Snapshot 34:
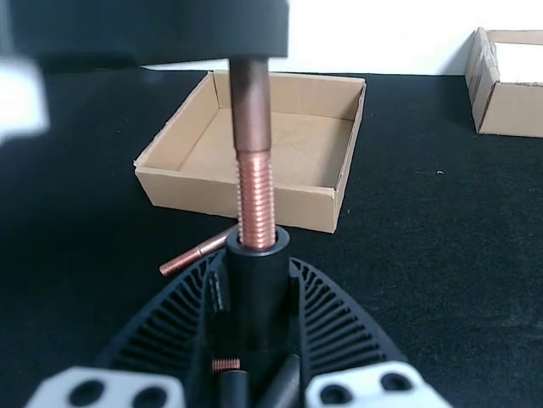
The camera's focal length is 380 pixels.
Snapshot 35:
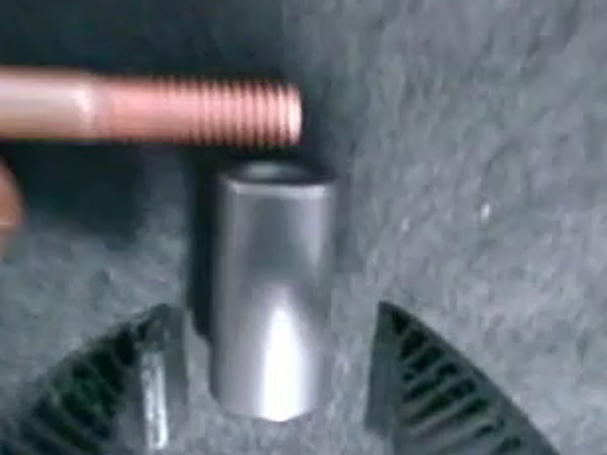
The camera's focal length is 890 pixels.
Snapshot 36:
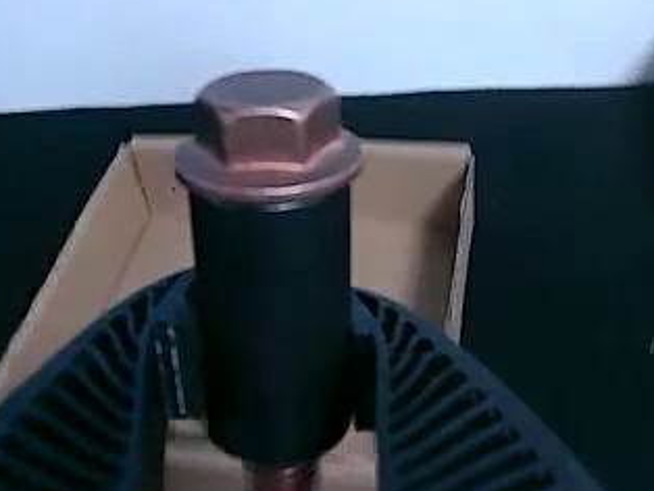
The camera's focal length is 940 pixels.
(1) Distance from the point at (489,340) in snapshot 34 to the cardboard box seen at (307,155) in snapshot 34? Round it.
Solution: I get 20cm.
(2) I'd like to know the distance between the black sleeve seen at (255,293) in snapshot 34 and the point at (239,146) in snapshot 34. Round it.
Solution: That's roughly 4cm.
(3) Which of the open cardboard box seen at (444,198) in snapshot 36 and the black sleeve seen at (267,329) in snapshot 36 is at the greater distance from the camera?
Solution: The open cardboard box is more distant.
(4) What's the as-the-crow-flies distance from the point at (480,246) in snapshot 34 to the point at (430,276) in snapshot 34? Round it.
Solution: That's roughly 5cm.
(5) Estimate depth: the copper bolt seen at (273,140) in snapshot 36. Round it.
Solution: Roughly 10cm from the viewpoint.
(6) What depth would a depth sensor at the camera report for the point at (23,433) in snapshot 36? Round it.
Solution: The depth is 10cm.
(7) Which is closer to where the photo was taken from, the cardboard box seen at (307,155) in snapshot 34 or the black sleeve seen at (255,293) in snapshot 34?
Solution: The black sleeve is nearer the lens.
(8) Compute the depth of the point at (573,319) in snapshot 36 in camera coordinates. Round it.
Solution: It's roughly 37cm from the lens.
